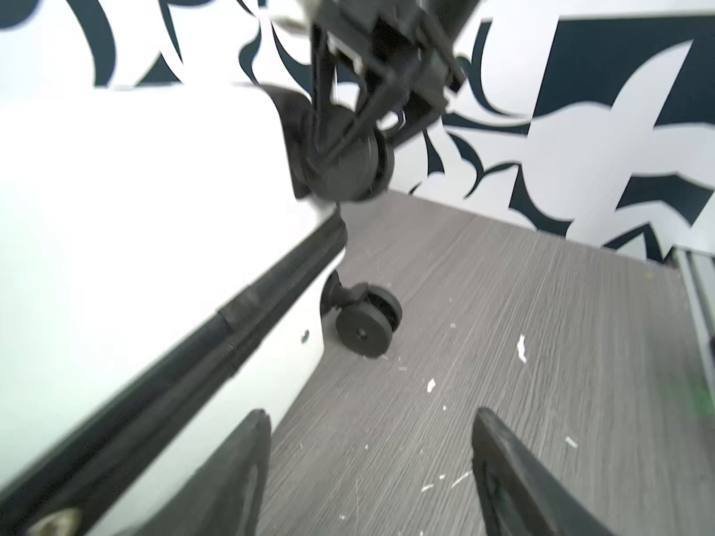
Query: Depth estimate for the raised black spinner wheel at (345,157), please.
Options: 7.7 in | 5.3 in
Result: 7.7 in
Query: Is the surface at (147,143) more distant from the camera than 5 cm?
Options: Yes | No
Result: Yes
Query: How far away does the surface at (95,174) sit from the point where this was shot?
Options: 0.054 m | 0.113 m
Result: 0.113 m
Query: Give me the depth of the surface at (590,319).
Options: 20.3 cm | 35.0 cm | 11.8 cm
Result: 35.0 cm
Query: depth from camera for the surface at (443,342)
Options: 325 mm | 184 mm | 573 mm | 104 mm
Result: 325 mm
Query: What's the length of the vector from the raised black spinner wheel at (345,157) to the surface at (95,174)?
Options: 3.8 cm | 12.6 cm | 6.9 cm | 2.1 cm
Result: 12.6 cm
